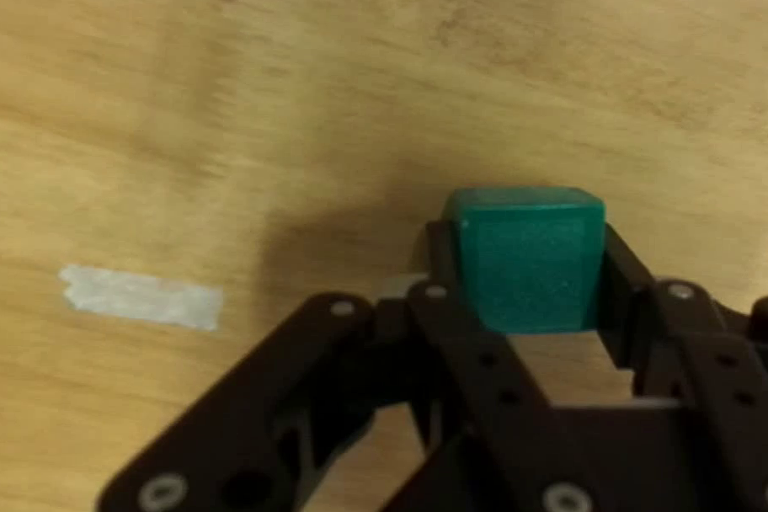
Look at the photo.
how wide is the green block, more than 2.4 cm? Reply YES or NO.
YES
